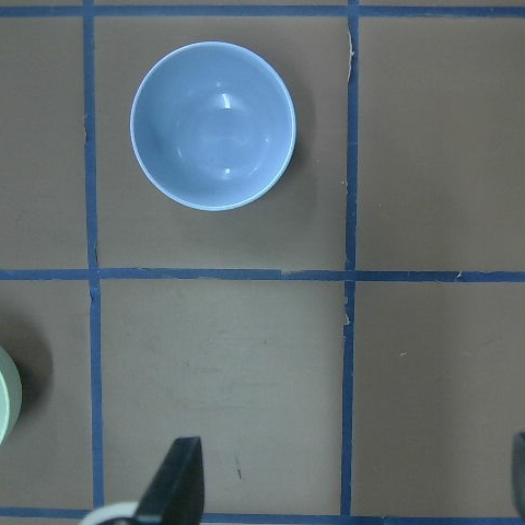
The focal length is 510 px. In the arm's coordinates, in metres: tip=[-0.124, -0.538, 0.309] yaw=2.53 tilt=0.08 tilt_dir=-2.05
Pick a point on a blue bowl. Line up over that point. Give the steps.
Blue bowl: at (212, 124)
Going straight down, the gripper lands at: (334, 314)
Error right in the image ~ -0.106 m
Error up in the image ~ 0.176 m
Image right, in the arm's axes = (cos(yaw), sin(yaw)) = (cos(2.53), sin(2.53)) = (-0.819, 0.574)
Image up, in the arm's axes = (-sin(yaw), cos(yaw)) = (-0.574, -0.819)
Move = error right * image right + error up * image up = -0.106 * (-0.819, 0.574) + 0.176 * (-0.574, -0.819) = (-0.014, -0.205) m
Goal = tip + move = (-0.124, -0.538) + (-0.014, -0.205) = (-0.138, -0.743) m
Length of the move = sqrt((-0.014)**2 + (-0.205)**2) = 0.205 m
Already lined up (within 0.02 m)? 0.205 >= 0.02, so no
